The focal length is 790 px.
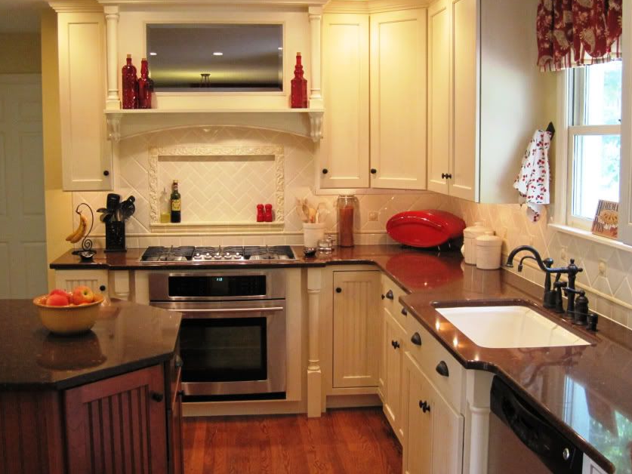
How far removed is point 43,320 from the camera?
2.86 metres

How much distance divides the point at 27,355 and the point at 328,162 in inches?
96.2

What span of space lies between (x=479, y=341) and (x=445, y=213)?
165 cm

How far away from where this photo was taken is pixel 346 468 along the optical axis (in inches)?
153

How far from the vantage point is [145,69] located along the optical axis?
449cm

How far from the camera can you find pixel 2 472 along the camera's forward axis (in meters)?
2.48

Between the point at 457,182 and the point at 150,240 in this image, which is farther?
the point at 150,240

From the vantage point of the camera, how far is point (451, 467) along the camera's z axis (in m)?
2.70

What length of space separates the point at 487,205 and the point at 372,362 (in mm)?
1123

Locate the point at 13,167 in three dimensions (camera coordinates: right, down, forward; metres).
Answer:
(-2.25, -0.52, 5.94)

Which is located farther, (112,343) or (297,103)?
(297,103)

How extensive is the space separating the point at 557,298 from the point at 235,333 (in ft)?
6.50

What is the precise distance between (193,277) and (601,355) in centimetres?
248

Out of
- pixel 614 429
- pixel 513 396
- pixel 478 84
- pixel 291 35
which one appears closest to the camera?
pixel 614 429

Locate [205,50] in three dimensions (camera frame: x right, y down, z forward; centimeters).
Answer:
(-64, -107, 455)

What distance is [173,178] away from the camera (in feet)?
16.2

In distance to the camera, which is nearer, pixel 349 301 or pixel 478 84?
pixel 478 84

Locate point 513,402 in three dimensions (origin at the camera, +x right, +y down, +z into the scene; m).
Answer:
(0.58, 0.48, 2.32)

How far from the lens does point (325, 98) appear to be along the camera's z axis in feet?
15.3

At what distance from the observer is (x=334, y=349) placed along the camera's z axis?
461cm

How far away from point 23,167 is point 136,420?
380cm

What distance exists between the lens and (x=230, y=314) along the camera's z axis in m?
4.45

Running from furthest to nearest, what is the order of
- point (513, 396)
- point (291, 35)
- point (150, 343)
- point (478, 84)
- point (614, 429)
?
point (291, 35) > point (478, 84) > point (150, 343) > point (513, 396) > point (614, 429)
